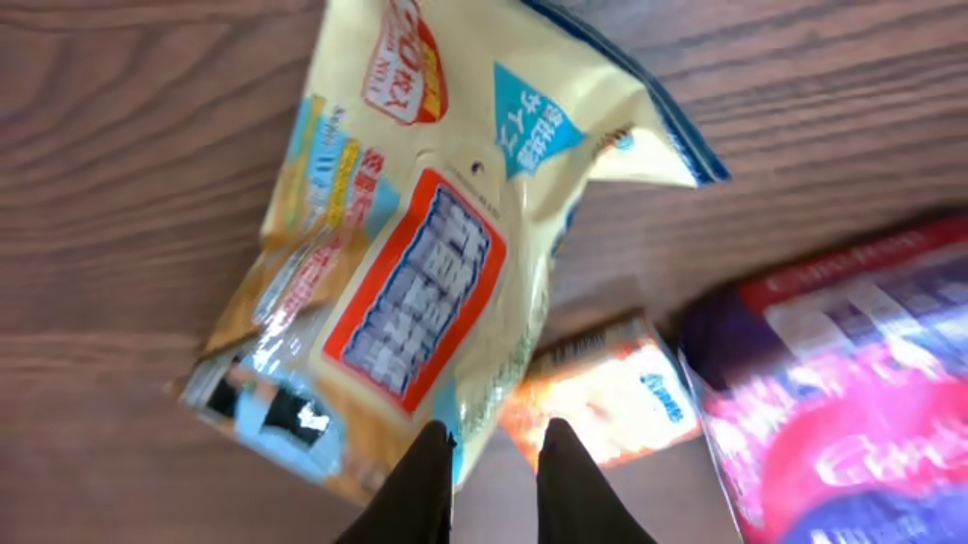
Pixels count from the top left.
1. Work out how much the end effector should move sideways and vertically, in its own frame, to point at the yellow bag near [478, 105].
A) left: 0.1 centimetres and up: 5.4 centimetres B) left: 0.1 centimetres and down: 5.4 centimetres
A
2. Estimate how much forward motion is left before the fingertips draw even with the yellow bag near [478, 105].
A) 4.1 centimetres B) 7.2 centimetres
B
